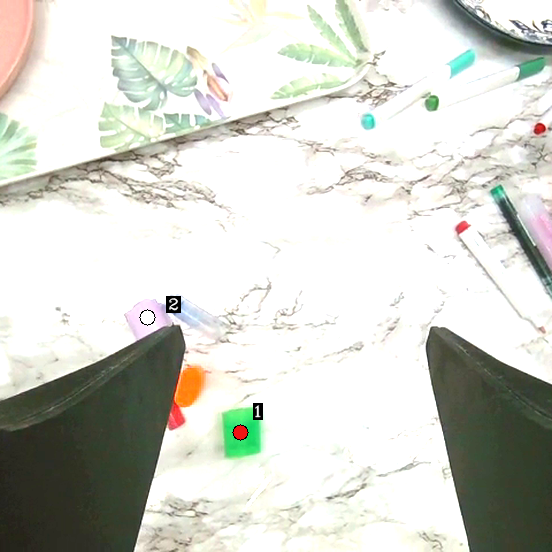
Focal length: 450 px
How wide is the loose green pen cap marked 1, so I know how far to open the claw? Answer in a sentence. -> It measures about 2.5 centimeters.
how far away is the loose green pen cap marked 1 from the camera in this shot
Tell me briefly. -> About 30.4 centimeters.
